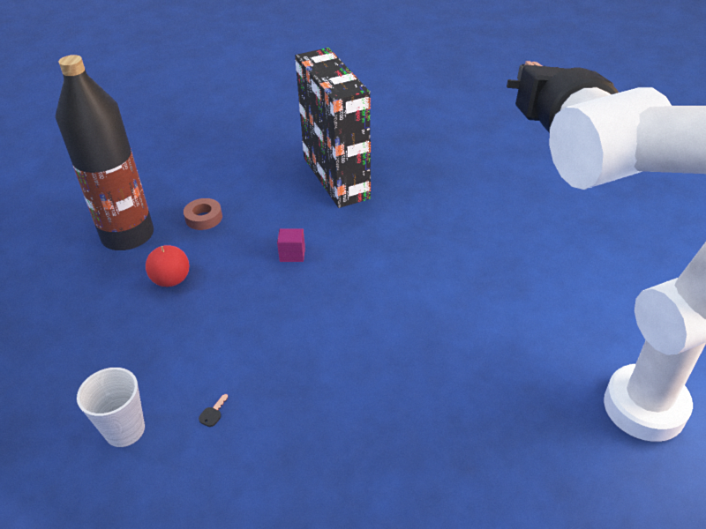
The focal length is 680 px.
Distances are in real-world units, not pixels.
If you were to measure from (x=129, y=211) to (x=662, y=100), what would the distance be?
78.4 centimetres

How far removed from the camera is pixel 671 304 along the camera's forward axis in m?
0.702

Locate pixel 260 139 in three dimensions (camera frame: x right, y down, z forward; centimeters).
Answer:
(-18.2, -24.6, 134.1)

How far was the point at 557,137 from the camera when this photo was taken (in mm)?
623

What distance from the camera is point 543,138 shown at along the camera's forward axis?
1.320 m

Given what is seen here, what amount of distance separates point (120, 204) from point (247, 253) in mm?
209

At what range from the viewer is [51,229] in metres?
1.153

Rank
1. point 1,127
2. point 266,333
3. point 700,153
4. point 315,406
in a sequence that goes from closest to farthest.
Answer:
point 700,153 < point 315,406 < point 266,333 < point 1,127

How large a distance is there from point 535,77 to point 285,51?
3.337 ft

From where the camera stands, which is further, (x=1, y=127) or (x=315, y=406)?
(x=1, y=127)

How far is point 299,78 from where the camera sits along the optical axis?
1162 mm

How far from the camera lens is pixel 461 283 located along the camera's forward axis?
1.036 metres

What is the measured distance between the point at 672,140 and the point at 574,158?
0.261 ft

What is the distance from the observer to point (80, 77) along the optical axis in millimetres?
935

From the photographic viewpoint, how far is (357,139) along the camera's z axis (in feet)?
3.607

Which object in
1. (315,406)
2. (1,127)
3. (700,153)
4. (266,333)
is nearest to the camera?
(700,153)

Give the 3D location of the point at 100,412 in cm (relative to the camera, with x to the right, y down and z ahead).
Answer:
(-31.3, 18.3, 84.2)

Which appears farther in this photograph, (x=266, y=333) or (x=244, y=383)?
(x=266, y=333)

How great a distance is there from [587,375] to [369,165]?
48.6 centimetres

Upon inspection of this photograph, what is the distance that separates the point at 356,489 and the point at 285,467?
0.297ft

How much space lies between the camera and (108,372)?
2.716 feet

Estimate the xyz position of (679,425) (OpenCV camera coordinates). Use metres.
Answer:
(0.388, 0.192, 0.810)
